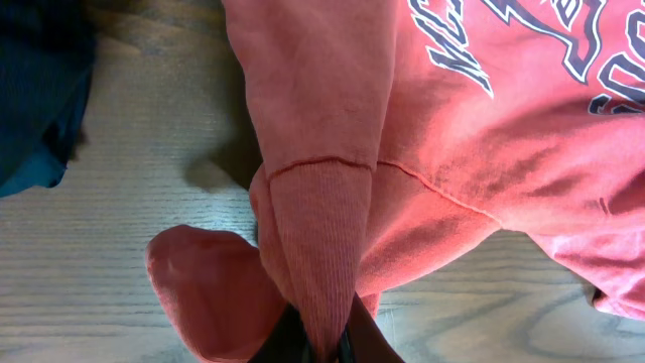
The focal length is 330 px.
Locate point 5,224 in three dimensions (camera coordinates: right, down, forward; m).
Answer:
(-0.191, 0.025, 0.194)

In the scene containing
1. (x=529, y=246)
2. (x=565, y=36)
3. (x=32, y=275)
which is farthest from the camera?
(x=529, y=246)

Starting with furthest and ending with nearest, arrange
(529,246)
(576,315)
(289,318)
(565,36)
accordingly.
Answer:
(576,315) > (529,246) > (565,36) > (289,318)

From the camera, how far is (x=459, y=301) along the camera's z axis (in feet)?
0.870

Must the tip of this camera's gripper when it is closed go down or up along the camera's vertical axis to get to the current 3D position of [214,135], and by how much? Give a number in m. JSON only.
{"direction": "up", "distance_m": 0.063}

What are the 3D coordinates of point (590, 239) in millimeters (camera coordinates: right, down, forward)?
(217, 47, 265)

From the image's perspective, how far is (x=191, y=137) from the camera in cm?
20.5

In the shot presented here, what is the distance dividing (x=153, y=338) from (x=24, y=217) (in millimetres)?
110

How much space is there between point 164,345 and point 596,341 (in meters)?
0.374

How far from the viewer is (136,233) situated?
8.20 inches

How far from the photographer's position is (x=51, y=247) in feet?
0.659

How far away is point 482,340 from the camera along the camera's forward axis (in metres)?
0.277

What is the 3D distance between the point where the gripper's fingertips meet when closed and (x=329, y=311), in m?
0.020

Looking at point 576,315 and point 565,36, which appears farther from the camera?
point 576,315

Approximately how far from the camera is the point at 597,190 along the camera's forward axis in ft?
0.823

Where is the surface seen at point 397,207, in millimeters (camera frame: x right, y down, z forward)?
(49, 17, 221)

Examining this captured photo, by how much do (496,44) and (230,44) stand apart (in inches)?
7.03

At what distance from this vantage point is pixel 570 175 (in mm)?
248

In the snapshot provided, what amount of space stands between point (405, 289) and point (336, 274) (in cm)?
19.2

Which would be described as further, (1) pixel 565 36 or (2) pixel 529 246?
(2) pixel 529 246

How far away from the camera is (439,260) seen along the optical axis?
0.231 meters

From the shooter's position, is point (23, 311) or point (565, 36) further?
point (565, 36)

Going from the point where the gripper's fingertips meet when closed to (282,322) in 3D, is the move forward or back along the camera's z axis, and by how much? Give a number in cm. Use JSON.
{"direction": "back", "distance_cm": 2.7}

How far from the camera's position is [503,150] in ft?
0.775

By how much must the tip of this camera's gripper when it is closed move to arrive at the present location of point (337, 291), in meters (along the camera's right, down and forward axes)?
(0.004, -0.007, -0.016)

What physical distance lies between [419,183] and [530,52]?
123 mm

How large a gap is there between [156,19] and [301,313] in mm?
194
